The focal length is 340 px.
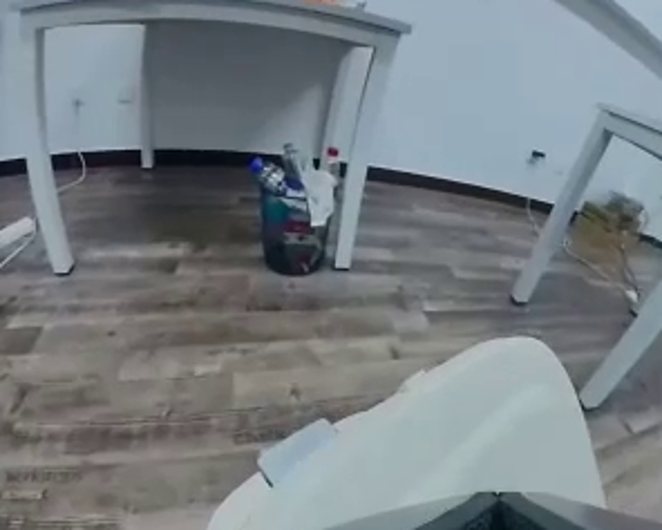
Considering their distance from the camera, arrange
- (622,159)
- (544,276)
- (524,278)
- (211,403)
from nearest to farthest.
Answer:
(211,403), (524,278), (544,276), (622,159)

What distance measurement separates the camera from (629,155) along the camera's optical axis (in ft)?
6.166

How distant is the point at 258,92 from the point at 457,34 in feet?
3.355

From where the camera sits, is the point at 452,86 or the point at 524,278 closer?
the point at 524,278

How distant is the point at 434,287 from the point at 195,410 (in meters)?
0.823

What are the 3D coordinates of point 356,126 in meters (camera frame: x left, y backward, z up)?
(-0.053, -0.971, 0.385)

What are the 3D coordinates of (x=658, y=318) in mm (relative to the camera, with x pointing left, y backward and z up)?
(-717, -511, -96)

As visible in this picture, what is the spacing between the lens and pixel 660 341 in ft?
3.198

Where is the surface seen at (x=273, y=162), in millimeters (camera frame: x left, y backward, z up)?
(313, -1928, 537)

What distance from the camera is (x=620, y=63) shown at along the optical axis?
1.560 meters

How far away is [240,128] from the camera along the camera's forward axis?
1.823 meters

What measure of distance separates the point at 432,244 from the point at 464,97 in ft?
3.181

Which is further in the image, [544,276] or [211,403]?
[544,276]

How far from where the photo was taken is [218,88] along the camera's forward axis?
1707 millimetres

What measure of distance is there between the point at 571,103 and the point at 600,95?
9.56 inches

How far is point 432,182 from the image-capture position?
80.48 inches

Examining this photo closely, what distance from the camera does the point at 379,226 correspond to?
4.986 ft

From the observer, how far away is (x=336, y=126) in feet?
5.932

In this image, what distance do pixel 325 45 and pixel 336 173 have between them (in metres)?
0.946

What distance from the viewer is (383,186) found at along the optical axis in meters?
1.980

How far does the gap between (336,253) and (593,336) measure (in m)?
1.005

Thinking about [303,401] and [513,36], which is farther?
[513,36]

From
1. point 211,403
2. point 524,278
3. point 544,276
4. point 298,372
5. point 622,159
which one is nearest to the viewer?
point 211,403
